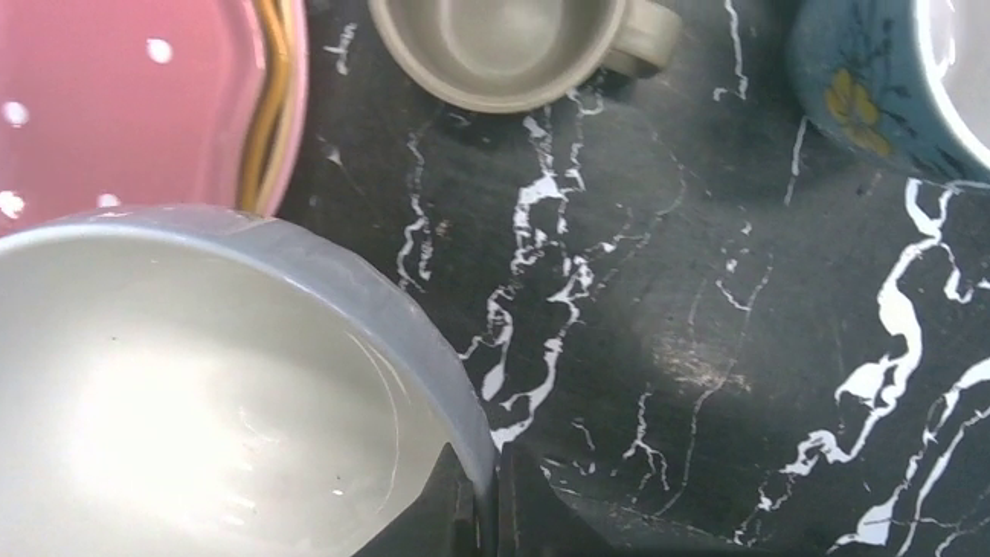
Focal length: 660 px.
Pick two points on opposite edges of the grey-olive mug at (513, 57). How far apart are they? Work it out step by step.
Actual size ≈ 7.3 cm
Opposite edges: (392, 57), (667, 57)
Size in pixels = 667 − 392 = 275 px
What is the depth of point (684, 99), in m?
0.221
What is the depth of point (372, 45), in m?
0.220
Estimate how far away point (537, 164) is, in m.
0.229
